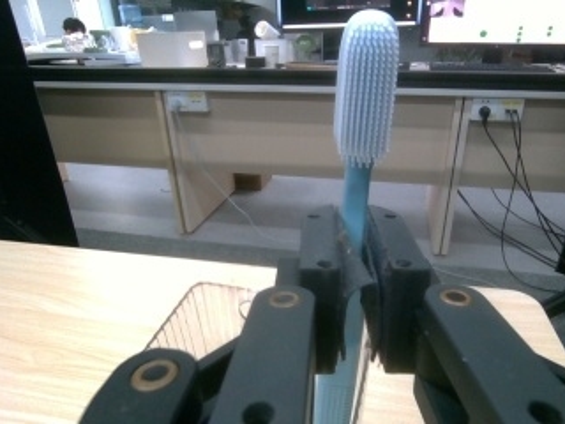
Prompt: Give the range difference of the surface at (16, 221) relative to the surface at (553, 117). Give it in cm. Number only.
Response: 20.9

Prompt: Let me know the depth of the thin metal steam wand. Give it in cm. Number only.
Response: Not visible

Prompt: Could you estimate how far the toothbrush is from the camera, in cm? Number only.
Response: 8.3

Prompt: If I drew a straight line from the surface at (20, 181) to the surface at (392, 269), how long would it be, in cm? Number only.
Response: 154.7

